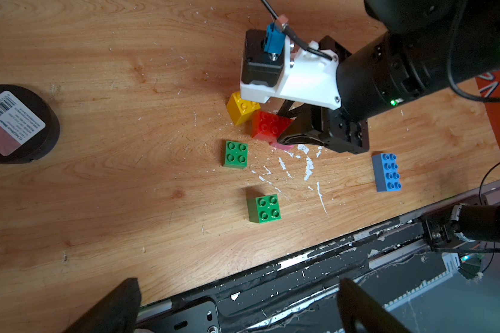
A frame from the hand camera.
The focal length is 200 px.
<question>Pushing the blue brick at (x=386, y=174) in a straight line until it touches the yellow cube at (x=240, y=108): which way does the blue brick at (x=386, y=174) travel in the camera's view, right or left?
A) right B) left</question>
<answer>B) left</answer>
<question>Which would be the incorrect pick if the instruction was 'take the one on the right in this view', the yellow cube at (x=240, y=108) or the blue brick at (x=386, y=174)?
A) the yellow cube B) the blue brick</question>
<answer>A) the yellow cube</answer>
